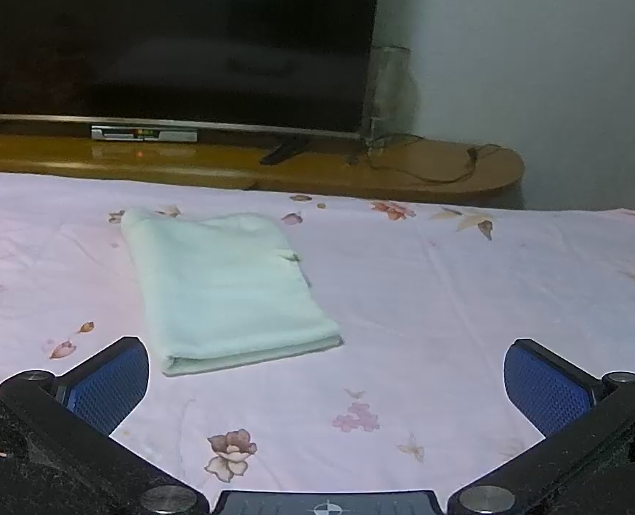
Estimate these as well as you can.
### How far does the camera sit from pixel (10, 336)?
It's about 45.7 cm away.

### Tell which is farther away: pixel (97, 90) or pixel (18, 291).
That would be pixel (97, 90).

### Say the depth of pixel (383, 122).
The camera is 142.7 cm from pixel (383, 122).

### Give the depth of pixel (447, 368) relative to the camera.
About 51.1 cm from the camera.

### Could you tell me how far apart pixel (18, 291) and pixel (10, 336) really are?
It's about 7.8 cm.

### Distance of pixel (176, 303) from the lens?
Close to 51.3 cm.

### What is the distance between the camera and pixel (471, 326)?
That's 57.9 cm.

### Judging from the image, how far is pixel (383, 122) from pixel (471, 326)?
95.5 cm

